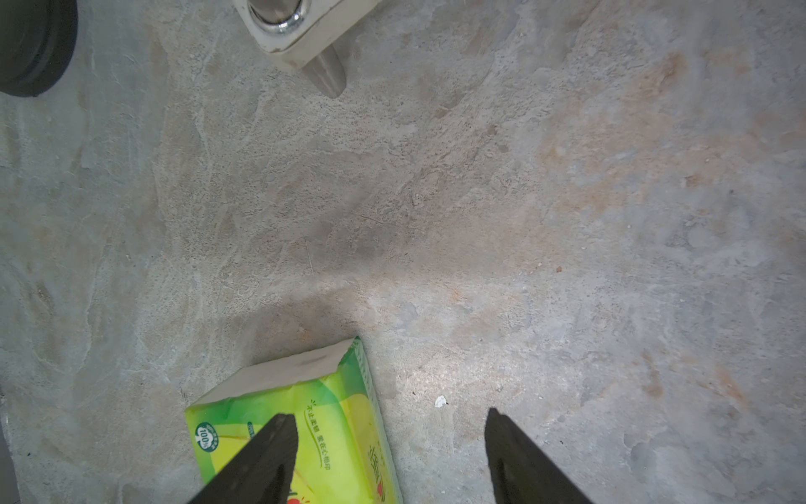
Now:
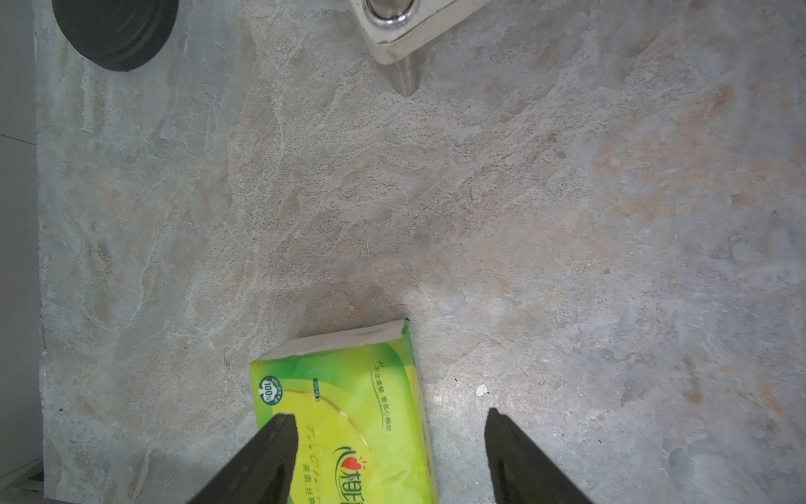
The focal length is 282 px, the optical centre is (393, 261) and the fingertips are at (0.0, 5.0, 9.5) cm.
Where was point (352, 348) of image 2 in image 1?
[284, 387]
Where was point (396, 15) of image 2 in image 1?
[289, 16]
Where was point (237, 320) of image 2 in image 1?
[188, 351]
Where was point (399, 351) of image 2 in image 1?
[333, 387]
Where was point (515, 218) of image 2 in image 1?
[460, 221]
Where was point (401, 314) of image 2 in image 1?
[352, 332]
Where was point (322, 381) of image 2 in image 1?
[256, 424]
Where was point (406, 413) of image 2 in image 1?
[345, 449]
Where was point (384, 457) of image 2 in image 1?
[327, 495]
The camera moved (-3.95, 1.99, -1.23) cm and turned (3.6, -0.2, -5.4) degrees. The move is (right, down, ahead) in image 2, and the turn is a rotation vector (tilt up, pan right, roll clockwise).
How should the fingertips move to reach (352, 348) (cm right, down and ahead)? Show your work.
In image 1: (284, 387)
Lens distortion: small
Corrected for the turn = (284, 387) rotated by (-3.6, 0.2, 5.4) degrees = (269, 397)
Shift in x = 269 - 352 = -83 px
Pixels from centre = 269 - 393 = -124 px
Depth = (focal length * move right - pixels from centre * move ahead) / shift = (282 * (-3.95) - (-124) * (-1.23)) / (-83) = (-1113.9 - 152.52) / (-83) = -1266.42 / (-83) = 15.3 cm
Right of the camera: about -2.2 cm
Down from the camera: about 4.4 cm
Offset = (right, down, depth) - fingertips = (-2.2, 4.4, 15.3) - (0.0, 5.0, 9.5) = (-2.2, -0.6, 5.8) cm
Is that point where the fingertips would close? no
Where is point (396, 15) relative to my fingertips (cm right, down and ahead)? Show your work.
In image 1: (289, 16)
Lens distortion: small
Corrected for the turn = (289, 16) rotated by (-3.6, 0.2, 5.4) degrees = (317, 38)
Shift in x = 317 - 396 = -79 px
Pixels from centre = 317 - 393 = -76 px
Depth = (focal length * move right - pixels from centre * move ahead) / shift = (282 * (-3.95) - (-76) * (-1.23)) / (-79) = (-1113.9 - 93.48) / (-79) = -1207.38 / (-79) = 15.3 cm
Right of the camera: about 0.2 cm
Down from the camera: about -12.6 cm
Offset = (right, down, depth) - fingertips = (0.2, -12.6, 15.3) - (0.0, 5.0, 9.5) = (0.2, -17.6, 5.8) cm
Is that point where the fingertips would close? no
